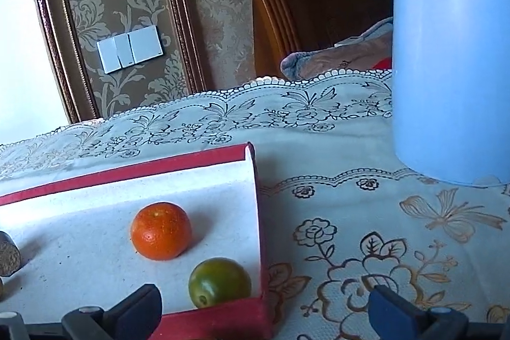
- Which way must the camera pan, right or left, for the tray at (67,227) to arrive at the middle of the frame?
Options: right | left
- left
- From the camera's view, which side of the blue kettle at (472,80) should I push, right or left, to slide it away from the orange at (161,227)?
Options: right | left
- left
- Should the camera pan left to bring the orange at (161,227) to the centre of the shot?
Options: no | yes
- yes
